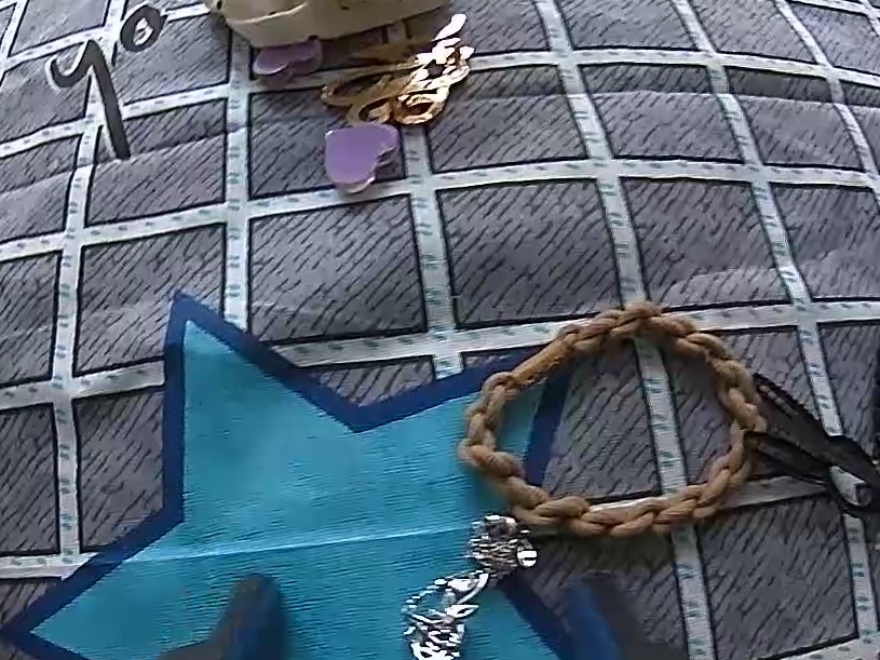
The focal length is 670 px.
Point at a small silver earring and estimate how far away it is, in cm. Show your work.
Position in the image: (458, 603)
Edges: (411, 656), (516, 523)
Apparent size = √((516 - 411)² + (656 - 523)²) = 169 px
True size ≈ 3.3 cm
Depth = focal length × true size / apparent size = 670 × 3.3 / 169 = 13.1 cm
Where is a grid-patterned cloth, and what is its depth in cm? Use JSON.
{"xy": [528, 241], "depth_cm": 14.4}
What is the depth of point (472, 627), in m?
0.12
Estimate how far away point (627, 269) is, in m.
0.14
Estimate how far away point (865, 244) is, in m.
0.15
